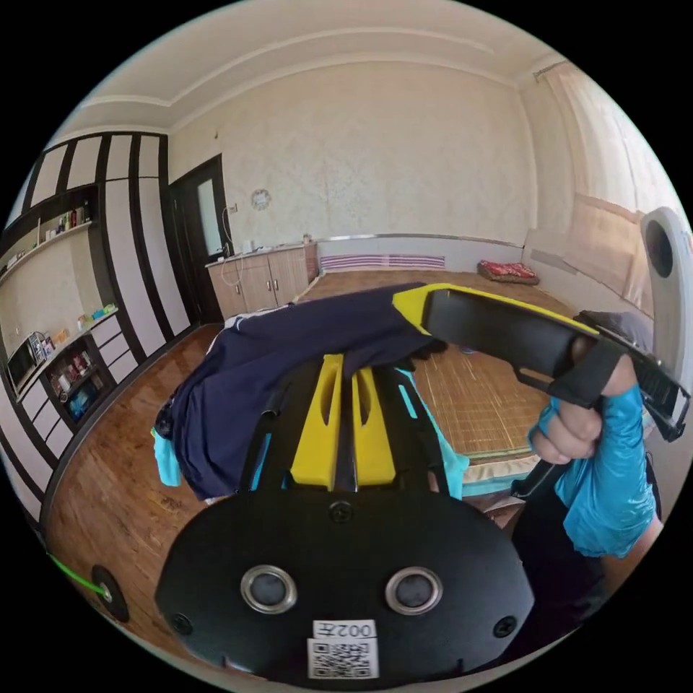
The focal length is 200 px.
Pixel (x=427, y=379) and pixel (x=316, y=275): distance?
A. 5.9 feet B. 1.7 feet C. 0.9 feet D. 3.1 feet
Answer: A. 5.9 feet
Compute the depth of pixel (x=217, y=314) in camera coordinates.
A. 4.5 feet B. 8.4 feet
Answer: B. 8.4 feet
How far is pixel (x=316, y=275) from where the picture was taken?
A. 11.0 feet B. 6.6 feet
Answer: B. 6.6 feet
